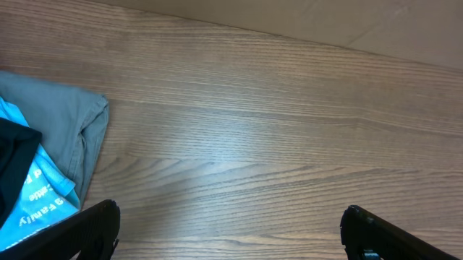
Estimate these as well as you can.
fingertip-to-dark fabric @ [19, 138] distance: 26 centimeters
